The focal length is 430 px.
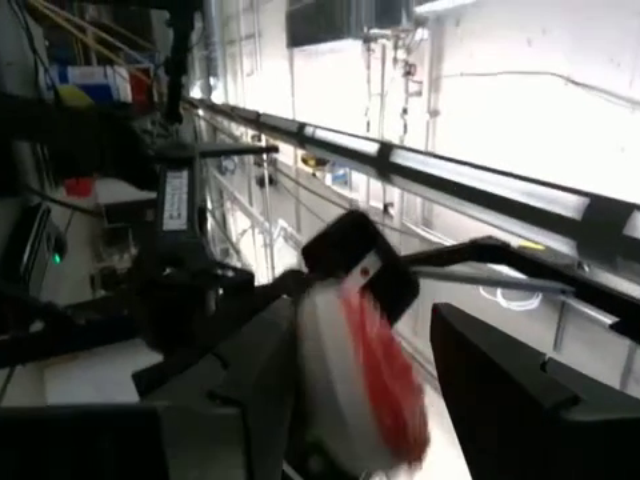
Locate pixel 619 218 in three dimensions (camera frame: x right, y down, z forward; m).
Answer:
(0.585, -0.043, 0.824)

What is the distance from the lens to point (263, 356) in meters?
0.073

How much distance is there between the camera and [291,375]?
9.3 cm

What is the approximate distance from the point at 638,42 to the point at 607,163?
491 mm

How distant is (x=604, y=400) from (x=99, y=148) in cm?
49.7

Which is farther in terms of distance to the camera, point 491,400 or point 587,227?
point 587,227

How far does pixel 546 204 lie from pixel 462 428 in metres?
1.074

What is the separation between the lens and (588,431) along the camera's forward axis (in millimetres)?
53

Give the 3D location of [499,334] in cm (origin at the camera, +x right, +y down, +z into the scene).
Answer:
(3.6, 1.9, 8.5)

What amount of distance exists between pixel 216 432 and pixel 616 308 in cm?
65.6

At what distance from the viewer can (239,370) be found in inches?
2.69

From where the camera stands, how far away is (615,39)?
5.792ft

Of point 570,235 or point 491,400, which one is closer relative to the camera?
point 491,400

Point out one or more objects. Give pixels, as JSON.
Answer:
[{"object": "red donut", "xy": [368, 363]}]

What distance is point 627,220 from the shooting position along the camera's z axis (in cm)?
80.5

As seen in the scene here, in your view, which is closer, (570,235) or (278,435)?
(278,435)

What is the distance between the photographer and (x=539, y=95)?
2.158m

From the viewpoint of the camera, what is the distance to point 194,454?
0.042 meters
